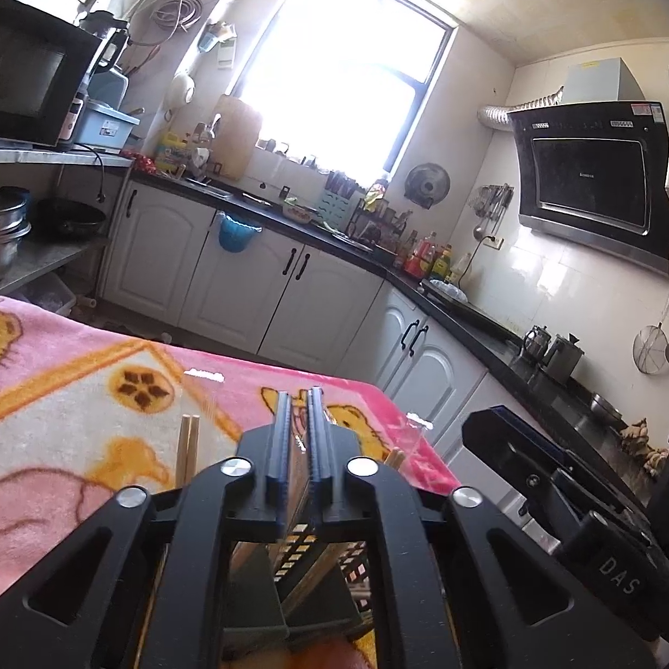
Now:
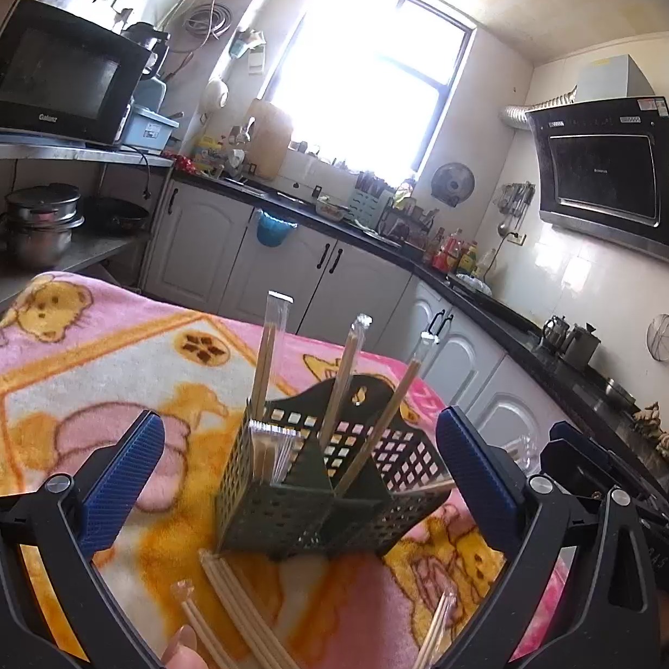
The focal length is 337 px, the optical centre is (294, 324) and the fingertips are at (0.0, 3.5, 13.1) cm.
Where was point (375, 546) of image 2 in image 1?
[345, 632]
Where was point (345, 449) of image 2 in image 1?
[298, 553]
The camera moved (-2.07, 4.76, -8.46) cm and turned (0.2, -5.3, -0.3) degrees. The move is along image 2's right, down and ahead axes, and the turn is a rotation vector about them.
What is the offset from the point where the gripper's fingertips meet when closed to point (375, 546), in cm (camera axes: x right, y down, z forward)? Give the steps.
Same point in image 1: (345, 632)
Lens distortion: too large to triangulate
Estimated depth: about 26.9 cm
Right of the camera: about 8.0 cm
Down from the camera: about 21.7 cm
From the fingertips = (right, down, depth) - fingertips = (8.0, 21.7, 26.9) - (0.0, 3.5, 13.1) = (8.0, 18.2, 13.8) cm
Between the fingers? no
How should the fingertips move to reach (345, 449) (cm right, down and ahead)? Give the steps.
Same point in image 1: (298, 553)
Lens distortion: too large to triangulate
Estimated depth: about 29.4 cm
Right of the camera: about 4.8 cm
Down from the camera: about 11.6 cm
From the fingertips = (right, down, depth) - fingertips = (4.8, 11.6, 29.4) - (0.0, 3.5, 13.1) = (4.8, 8.1, 16.3) cm
Between the fingers? no
